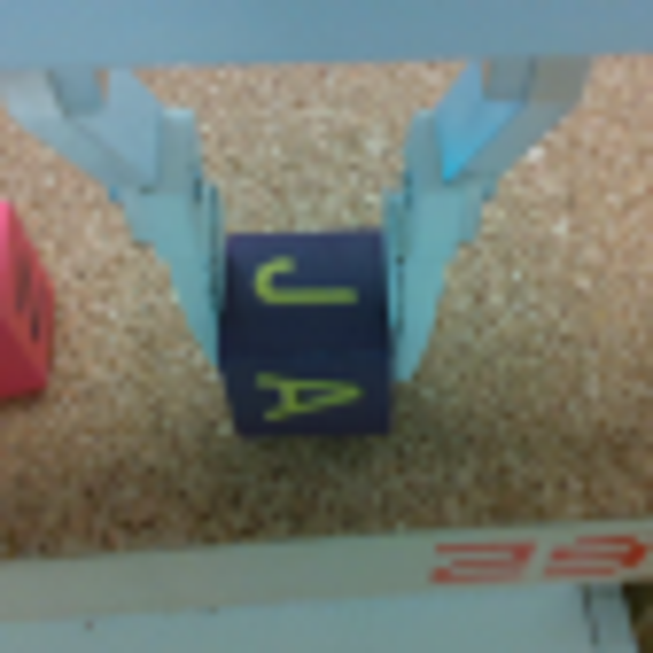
Question: depth of the pink block at (19, 307)
(A) 294 millimeters (B) 196 millimeters (C) 86 millimeters (D) 130 millimeters
Answer: (B)

Question: Determine whether pixel (237, 128) is positioned at a distance of less than 140 millimeters from the camera.
(A) No (B) Yes
Answer: (A)

Question: How far away does pixel (625, 633) sit from the point where this was shot?
(A) 275 millimeters (B) 552 millimeters (C) 137 millimeters (D) 1110 millimeters
Answer: (A)

Question: Where along the depth axis is pixel (206, 104), counting from the camera?
(A) 275 millimeters (B) 143 millimeters
Answer: (A)

